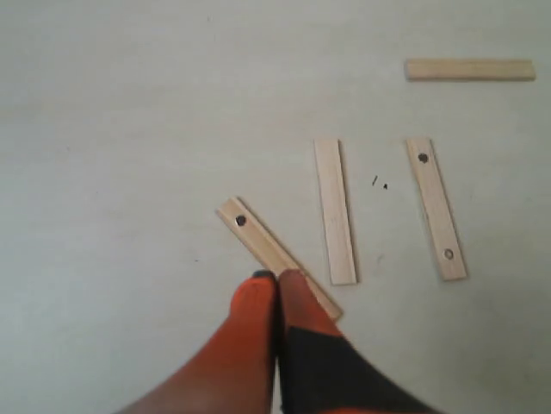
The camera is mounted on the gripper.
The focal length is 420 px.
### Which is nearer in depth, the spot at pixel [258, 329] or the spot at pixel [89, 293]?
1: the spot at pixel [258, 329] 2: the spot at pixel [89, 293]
1

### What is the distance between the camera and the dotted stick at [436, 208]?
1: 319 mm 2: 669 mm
1

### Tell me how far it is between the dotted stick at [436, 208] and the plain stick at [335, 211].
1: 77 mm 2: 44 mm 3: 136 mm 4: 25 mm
1

